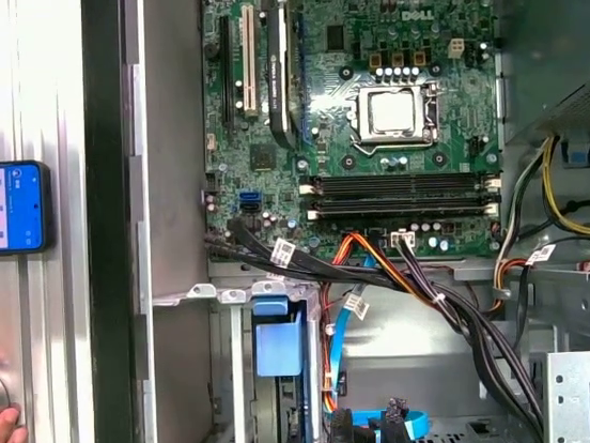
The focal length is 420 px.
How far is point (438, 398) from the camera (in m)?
0.367
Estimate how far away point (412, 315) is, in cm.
36.8
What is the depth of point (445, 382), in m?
0.367
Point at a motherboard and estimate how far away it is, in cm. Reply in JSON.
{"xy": [350, 117], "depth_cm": 34.9}
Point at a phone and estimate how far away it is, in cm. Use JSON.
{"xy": [25, 179], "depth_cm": 35.8}
